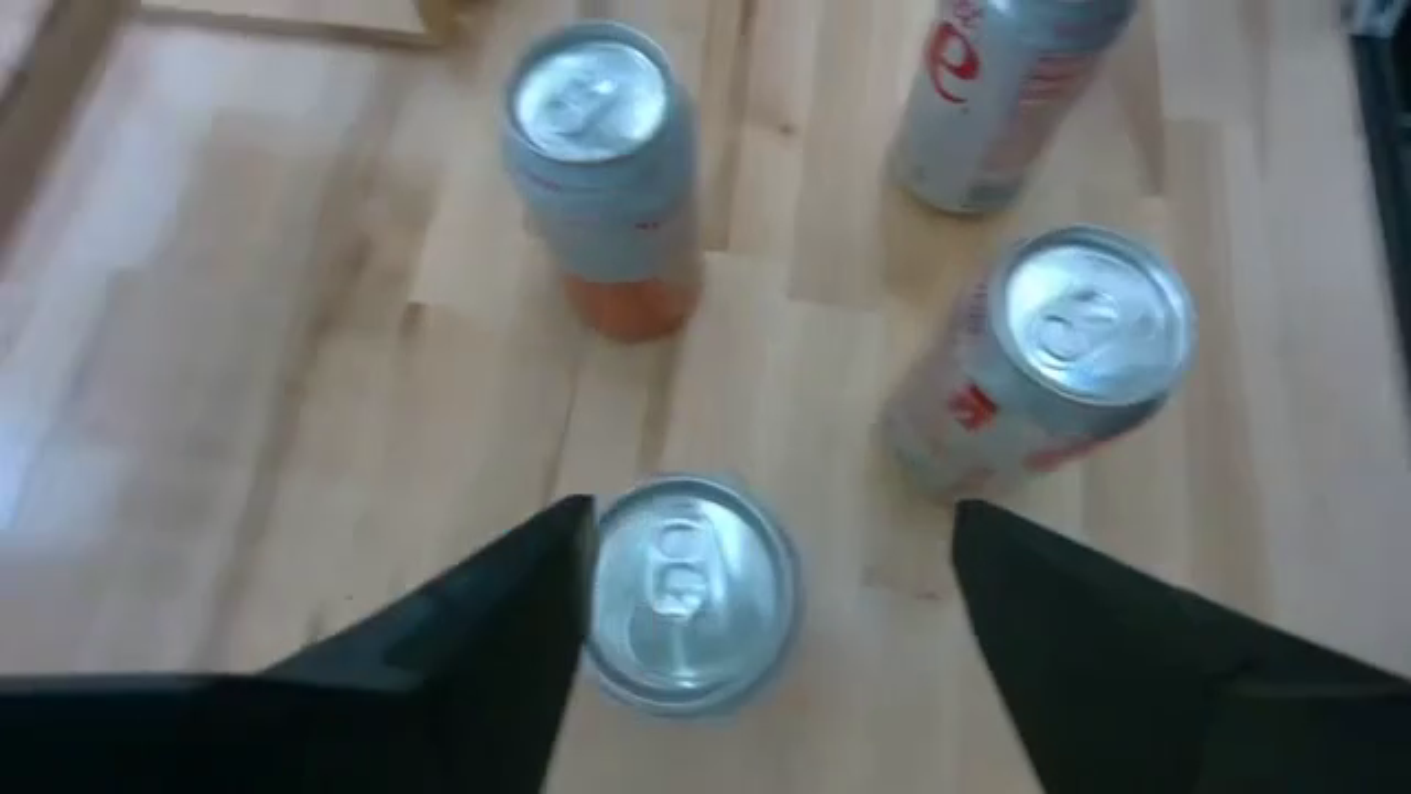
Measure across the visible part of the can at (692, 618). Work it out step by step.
Real size ≈ 5.6 cm
Endpoints: (689, 712), (699, 478)
Apparent size = √((699 - 689)² + (712 - 478)²) = 234 px
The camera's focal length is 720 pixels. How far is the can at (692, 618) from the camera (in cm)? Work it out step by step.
Distance from the camera = focal length · real size / apparent size = 720 · 5.6 / 234 = 17.2 cm
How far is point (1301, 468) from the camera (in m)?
0.30
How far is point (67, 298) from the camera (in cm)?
33.5
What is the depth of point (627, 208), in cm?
22.7
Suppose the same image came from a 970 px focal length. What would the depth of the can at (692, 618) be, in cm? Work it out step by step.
Distance from the camera = focal length · real size / apparent size = 970 · 5.6 / 234 = 23.2 cm
